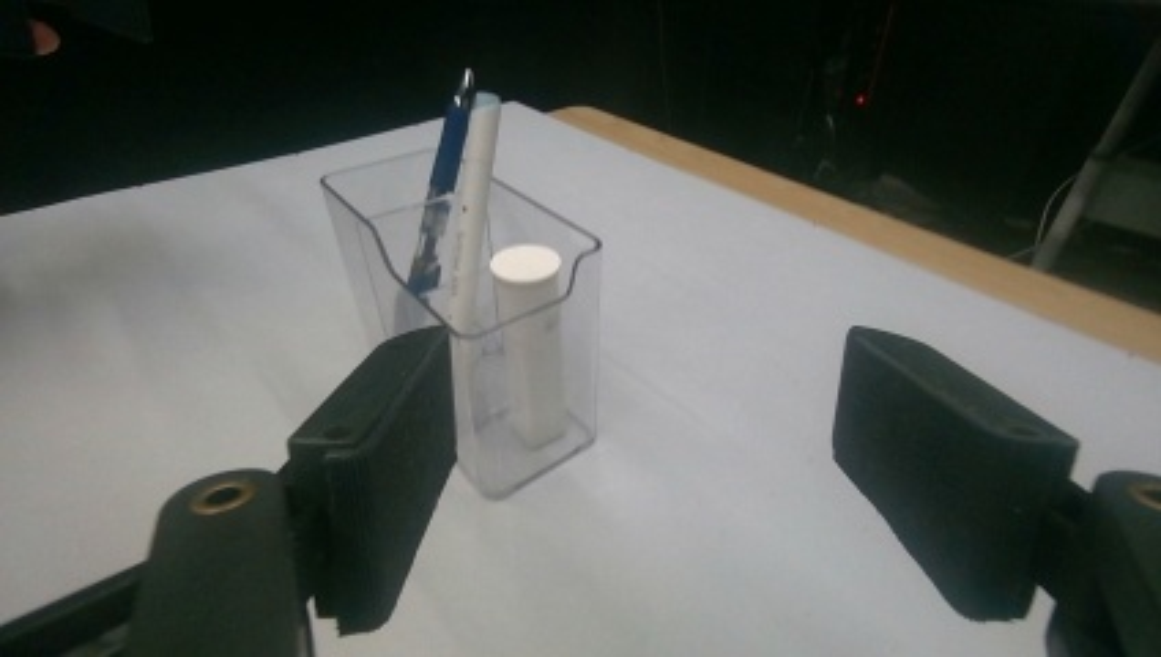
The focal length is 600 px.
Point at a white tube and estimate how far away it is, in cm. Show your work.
Pixel: (527, 266)
Edge pixels: (525, 244), (532, 447)
Span in the image = sqrt((532 - 525)**2 + (447 - 244)**2) = 203 px
Physical span ~ 8.1 cm
Depth = focal length * physical span / span in the image = 600 * 8.1 / 203 = 23.9 cm
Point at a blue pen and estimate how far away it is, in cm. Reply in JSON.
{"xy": [444, 171], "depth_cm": 26.6}
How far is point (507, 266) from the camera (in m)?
0.223
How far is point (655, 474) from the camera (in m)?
0.257
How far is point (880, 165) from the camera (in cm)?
190.4
